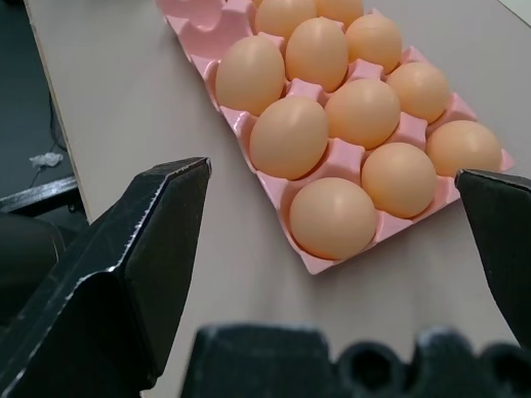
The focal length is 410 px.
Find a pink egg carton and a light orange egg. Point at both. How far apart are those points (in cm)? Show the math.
Pink egg carton: at (206, 21), depth: about 29.6 cm
Light orange egg: at (316, 51), depth: about 23.7 cm
Gap across the image: about 8.7 cm
Depth gap = 29.6 - 23.7 = 5.9 cm
Total distance = sqrt(gap across the image^2 + depth gap^2) = sqrt(8.7^2 + 5.9^2) = 10.5 cm
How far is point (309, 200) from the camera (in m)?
0.191
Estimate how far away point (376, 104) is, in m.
0.215
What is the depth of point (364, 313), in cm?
19.6
